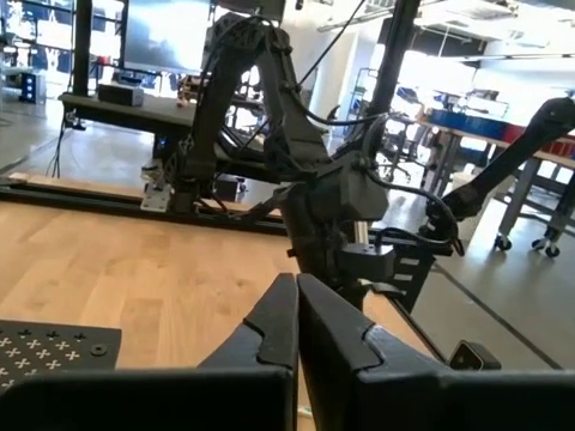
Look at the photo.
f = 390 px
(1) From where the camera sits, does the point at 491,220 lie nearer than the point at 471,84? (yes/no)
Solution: yes
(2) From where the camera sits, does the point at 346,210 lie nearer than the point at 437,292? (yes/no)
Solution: yes
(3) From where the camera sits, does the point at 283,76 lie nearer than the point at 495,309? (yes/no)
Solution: yes
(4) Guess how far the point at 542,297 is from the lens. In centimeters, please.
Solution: 318
